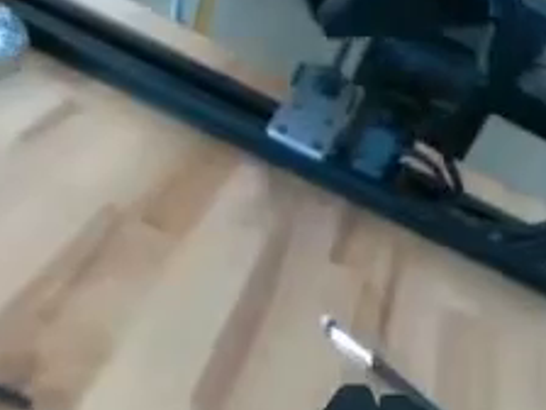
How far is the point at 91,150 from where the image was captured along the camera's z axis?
0.548 m

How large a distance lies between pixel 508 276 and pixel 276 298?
234 millimetres

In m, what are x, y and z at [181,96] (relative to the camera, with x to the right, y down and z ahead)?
(-0.070, -0.083, 0.631)

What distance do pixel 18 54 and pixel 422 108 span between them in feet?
0.976

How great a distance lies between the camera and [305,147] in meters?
0.624

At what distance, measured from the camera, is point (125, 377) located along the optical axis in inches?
15.28

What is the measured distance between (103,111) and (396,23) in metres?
0.322

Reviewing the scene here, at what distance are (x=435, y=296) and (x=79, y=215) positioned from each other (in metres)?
0.252

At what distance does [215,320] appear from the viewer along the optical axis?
0.450 metres

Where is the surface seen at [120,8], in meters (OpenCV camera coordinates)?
(-0.139, -0.179, 0.758)

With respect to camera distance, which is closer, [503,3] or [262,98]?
[503,3]

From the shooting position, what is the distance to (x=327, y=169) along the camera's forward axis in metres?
0.624

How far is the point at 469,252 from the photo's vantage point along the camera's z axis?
2.058ft

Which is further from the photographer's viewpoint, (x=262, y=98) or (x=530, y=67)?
(x=530, y=67)

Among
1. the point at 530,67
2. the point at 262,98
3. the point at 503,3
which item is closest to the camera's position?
the point at 503,3

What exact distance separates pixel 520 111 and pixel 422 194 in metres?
0.330

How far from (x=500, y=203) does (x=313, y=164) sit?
19.5cm

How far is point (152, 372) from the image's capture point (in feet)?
1.304

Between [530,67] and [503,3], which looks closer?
[503,3]

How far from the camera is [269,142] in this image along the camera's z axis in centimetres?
62.5

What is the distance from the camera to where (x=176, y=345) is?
0.420m

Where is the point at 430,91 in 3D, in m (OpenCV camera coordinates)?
(0.116, -0.082, 0.584)

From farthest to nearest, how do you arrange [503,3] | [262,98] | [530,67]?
[530,67] > [262,98] > [503,3]
